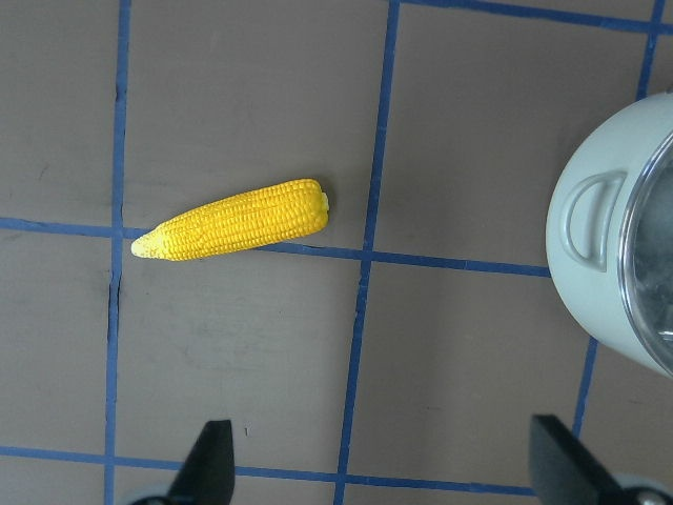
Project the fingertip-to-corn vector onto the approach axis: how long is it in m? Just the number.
0.267
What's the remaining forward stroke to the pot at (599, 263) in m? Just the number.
0.196
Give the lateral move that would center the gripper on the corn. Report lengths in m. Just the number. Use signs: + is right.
-0.101
